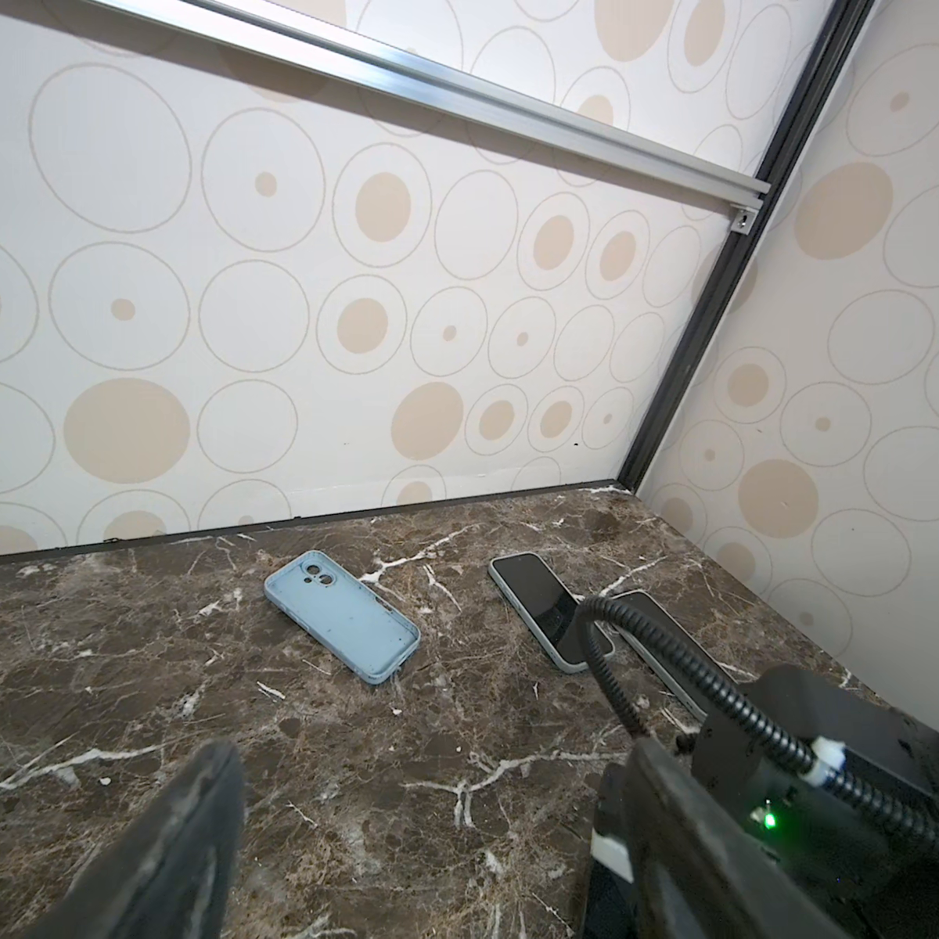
To push the blue phone case located at (314, 591) off the nearer of the photo's left and right edges, which side of it do I poke, left or right?
right
To set a sponge in the opposite half of the image from the blue phone case located at (314, 591), should the robot put it in the left or right half?
right
